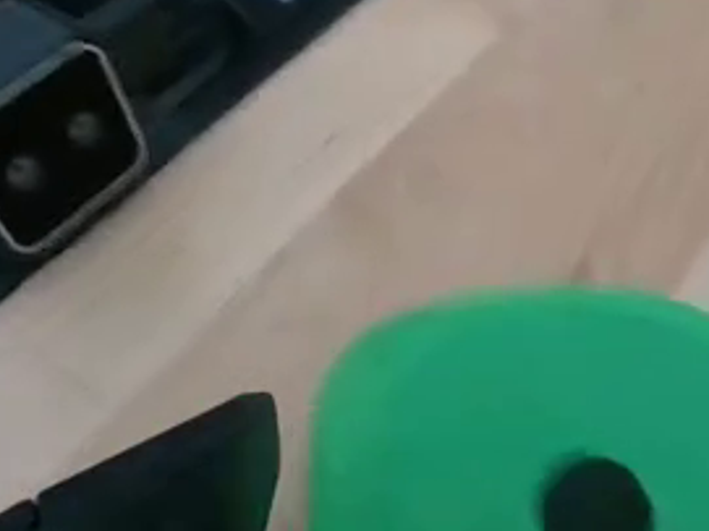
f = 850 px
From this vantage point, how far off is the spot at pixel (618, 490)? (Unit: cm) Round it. 11 centimeters, roughly.
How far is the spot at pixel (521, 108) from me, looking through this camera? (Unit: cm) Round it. Roughly 26 centimeters from the viewpoint.
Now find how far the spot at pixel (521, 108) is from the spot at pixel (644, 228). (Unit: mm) Approximately 55 millimeters.
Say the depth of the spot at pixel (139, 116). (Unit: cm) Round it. Somewhere near 25 centimeters.
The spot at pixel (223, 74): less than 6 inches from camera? no
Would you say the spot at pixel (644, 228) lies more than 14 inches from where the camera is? no
